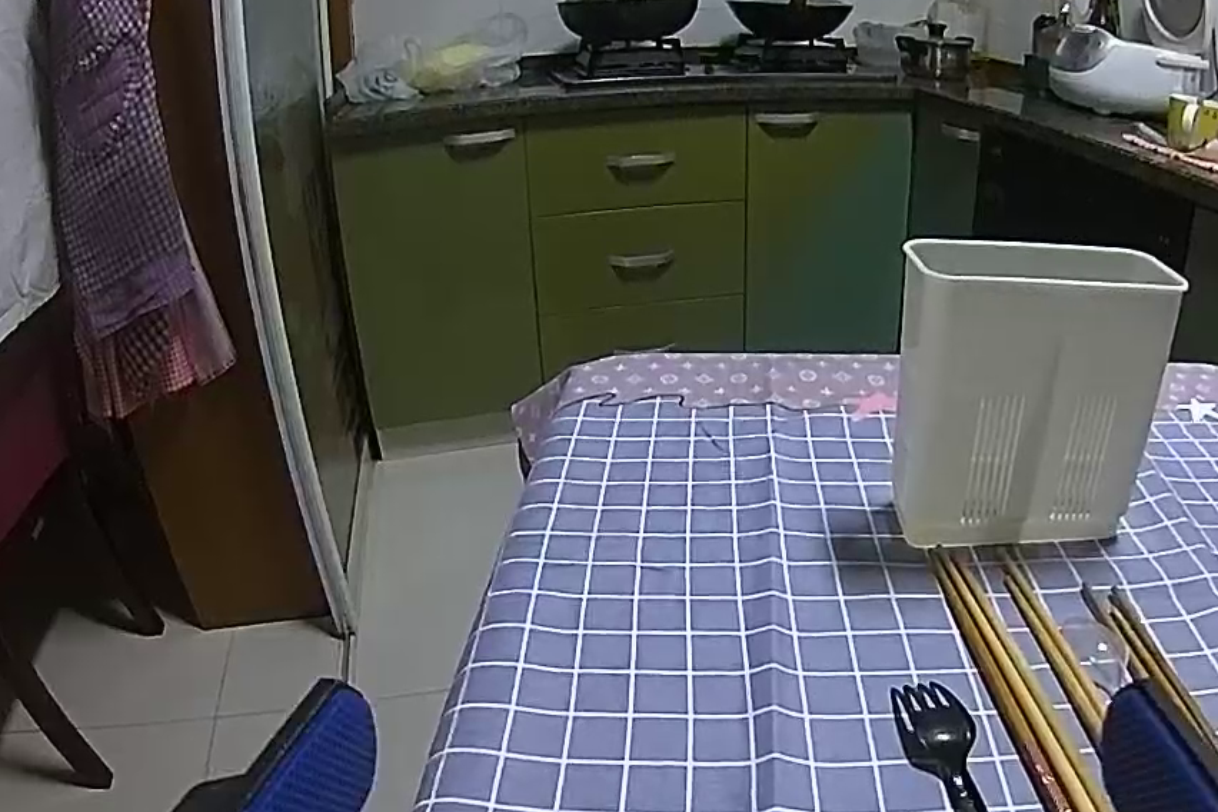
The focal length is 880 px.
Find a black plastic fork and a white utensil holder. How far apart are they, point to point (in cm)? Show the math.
Black plastic fork: pixel (929, 719), depth ≈ 37.0 cm
White utensil holder: pixel (1032, 352), depth ≈ 42.0 cm
Offset across the image ≈ 17.9 cm
Depth offset = 42.0 − 37.0 = 5.0 cm
Straight-line distance = √(offset across the image² + depth offset²) = √(17.9² + 5.0²) = 18.6 cm
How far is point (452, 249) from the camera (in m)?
1.766
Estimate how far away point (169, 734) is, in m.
1.195
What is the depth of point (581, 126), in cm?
171.8
